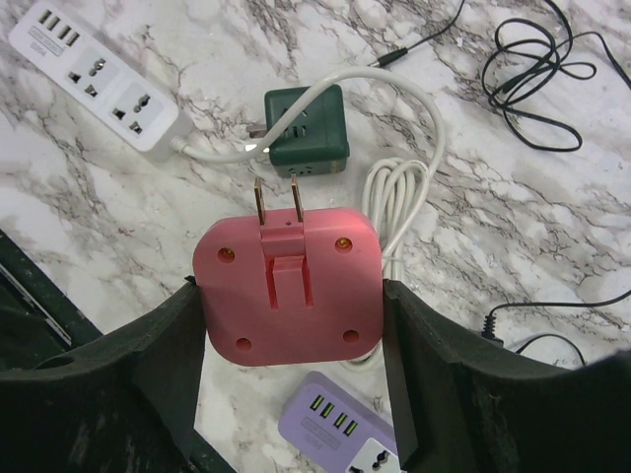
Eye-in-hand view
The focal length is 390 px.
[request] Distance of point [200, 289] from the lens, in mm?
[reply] 135
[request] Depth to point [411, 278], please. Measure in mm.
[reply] 325
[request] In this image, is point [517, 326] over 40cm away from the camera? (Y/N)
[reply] N.
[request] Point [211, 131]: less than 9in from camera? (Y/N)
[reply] N.
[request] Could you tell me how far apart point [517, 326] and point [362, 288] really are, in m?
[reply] 0.247
